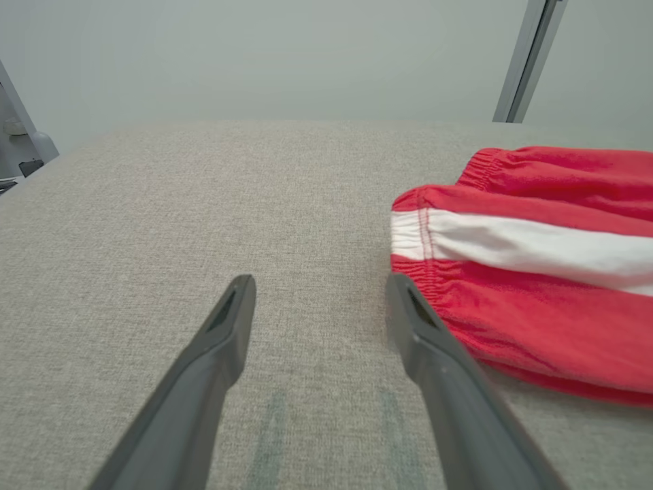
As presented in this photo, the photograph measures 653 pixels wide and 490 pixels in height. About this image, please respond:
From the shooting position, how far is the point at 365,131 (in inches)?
14.32

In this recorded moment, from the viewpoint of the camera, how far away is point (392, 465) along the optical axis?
0.400 ft

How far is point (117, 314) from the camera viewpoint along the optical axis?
0.18 meters

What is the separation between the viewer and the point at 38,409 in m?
0.14

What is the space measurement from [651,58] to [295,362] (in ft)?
2.78

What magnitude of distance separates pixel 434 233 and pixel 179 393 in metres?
0.11

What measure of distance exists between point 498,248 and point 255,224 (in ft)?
0.50

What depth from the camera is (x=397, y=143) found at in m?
0.33

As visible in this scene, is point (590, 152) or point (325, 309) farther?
point (590, 152)

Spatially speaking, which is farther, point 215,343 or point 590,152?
point 590,152

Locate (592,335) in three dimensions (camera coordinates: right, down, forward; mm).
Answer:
(104, 35, 124)

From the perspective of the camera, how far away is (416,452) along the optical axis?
0.410 ft

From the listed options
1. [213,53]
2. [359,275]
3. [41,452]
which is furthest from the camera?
[213,53]

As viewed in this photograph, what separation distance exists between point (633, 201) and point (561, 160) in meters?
0.05

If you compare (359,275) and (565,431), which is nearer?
(565,431)

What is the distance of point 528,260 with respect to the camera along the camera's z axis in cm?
13.1

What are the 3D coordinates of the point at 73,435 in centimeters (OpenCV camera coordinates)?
(-10.5, 7.9, 13.2)

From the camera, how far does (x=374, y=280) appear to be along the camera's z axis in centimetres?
18.8

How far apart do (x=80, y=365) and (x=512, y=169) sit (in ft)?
0.87

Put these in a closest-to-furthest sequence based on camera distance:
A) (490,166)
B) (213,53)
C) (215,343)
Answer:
1. (215,343)
2. (490,166)
3. (213,53)

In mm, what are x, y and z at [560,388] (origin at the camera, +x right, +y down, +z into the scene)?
(98, 60, 133)

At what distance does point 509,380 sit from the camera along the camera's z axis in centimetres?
14.3
